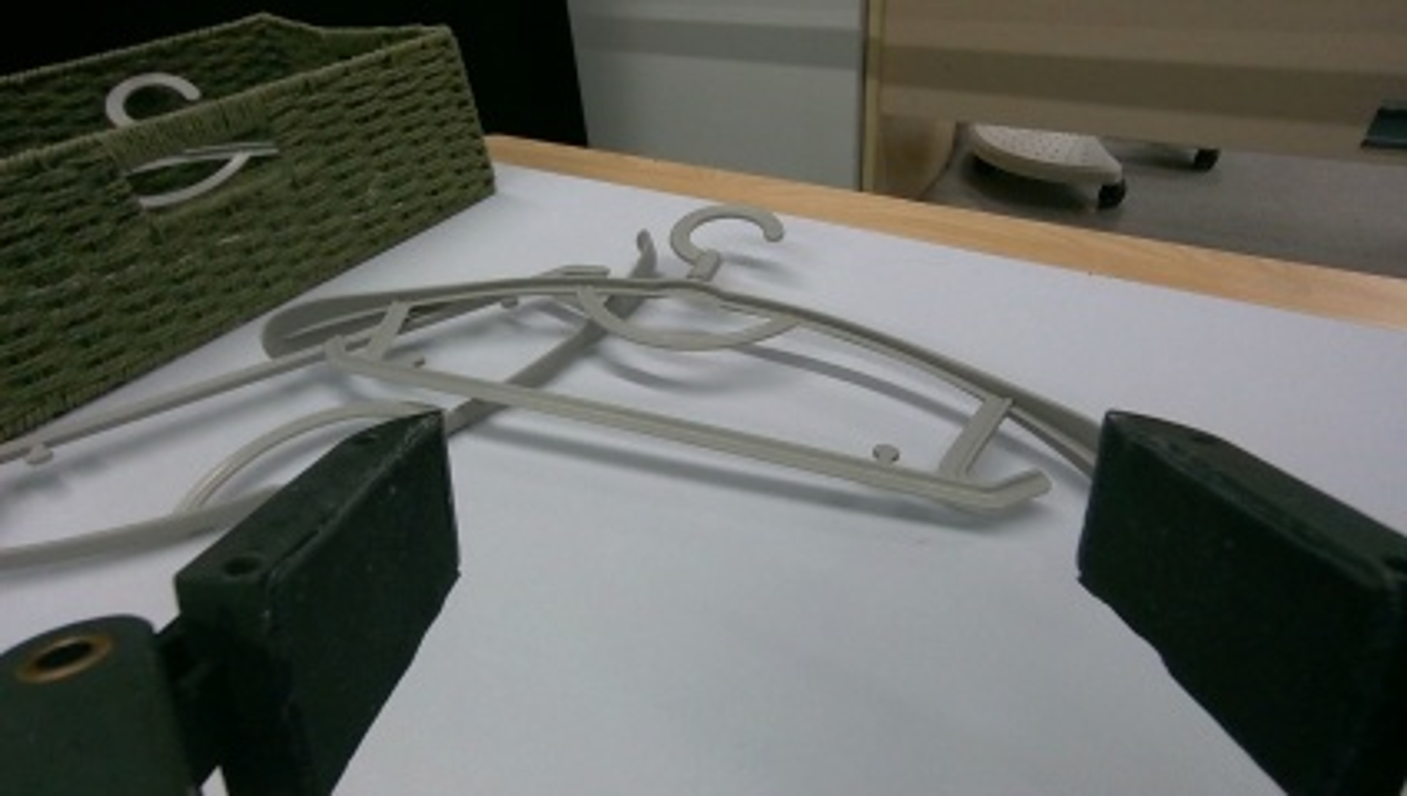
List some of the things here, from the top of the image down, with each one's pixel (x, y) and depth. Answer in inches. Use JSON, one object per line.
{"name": "office chair", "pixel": [1050, 157], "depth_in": 67.6}
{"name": "gray plastic hanger", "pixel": [233, 157], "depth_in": 16.1}
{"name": "green woven basket", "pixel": [157, 200], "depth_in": 15.2}

